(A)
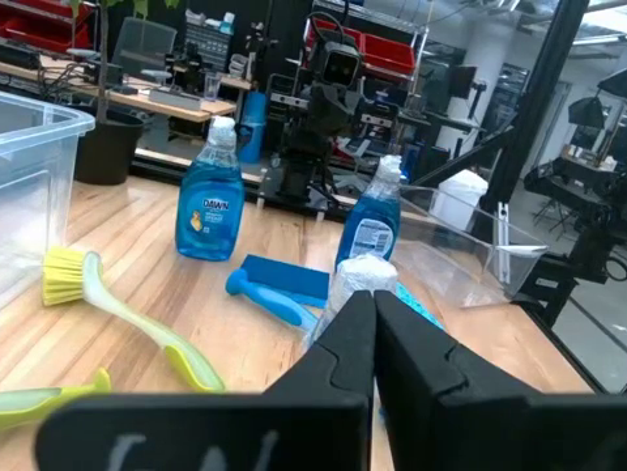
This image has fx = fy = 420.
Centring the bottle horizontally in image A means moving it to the right.
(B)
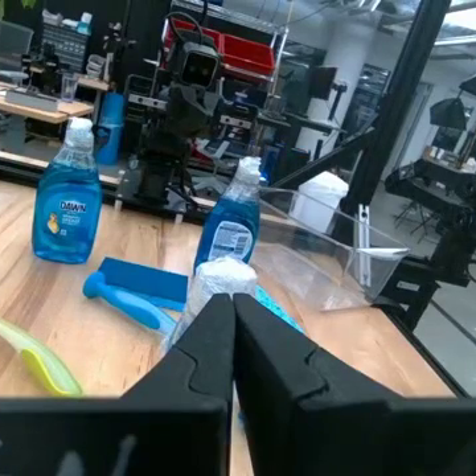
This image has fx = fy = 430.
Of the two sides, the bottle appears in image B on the left.
